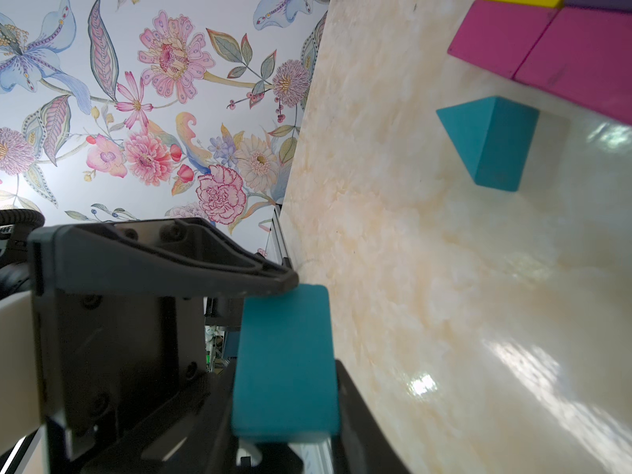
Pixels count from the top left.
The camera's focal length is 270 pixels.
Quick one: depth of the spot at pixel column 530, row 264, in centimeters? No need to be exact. 15 centimeters
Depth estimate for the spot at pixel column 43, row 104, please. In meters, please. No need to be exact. 0.48 meters
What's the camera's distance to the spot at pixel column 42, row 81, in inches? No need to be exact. 18 inches
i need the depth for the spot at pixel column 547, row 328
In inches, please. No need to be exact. 5 inches
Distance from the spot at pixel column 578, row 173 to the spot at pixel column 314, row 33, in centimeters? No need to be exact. 59 centimeters
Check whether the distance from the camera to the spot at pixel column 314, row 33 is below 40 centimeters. no
